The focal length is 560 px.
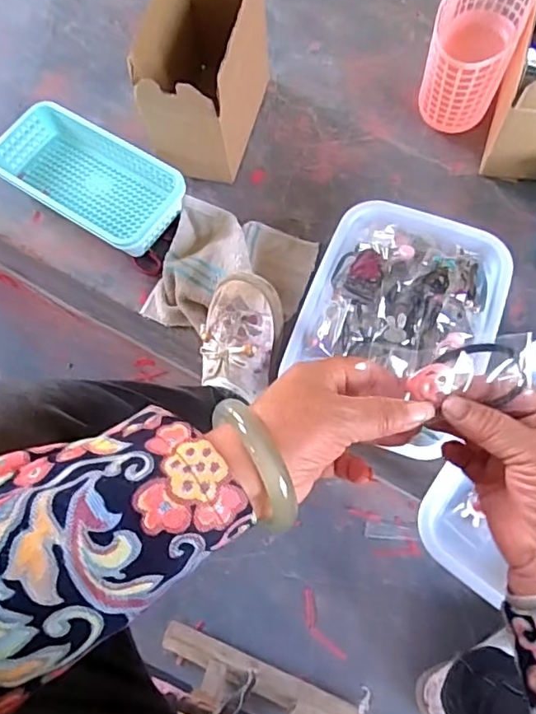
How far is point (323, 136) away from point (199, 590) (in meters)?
0.675

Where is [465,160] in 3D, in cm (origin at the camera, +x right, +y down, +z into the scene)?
(27.9, -27.7, 79.1)

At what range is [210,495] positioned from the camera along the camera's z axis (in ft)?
0.866

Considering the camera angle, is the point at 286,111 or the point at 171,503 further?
the point at 286,111

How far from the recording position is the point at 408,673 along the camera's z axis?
749 mm

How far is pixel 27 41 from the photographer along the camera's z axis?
899 mm

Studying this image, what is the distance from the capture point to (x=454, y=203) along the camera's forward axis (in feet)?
2.526

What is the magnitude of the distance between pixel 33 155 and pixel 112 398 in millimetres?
538

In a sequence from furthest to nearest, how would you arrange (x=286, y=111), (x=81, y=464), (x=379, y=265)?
1. (x=286, y=111)
2. (x=379, y=265)
3. (x=81, y=464)

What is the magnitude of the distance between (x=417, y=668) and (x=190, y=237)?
2.158 feet

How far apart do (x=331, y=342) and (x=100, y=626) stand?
419 mm

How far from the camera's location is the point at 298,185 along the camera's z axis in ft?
2.583

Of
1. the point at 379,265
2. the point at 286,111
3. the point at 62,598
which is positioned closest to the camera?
the point at 62,598

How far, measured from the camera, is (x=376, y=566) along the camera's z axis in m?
0.800

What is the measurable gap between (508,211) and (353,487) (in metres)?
0.442

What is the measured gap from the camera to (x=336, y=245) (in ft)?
2.238

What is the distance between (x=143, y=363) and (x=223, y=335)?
300 mm

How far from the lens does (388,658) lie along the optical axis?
2.486ft

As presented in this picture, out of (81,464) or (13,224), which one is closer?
(81,464)

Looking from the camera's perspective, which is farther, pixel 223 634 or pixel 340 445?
pixel 223 634

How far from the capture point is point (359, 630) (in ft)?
2.537

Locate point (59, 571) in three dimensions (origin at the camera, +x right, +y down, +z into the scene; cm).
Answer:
(-9.1, 9.4, 24.6)

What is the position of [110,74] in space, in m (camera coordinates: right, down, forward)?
(-0.245, -0.439, 0.885)
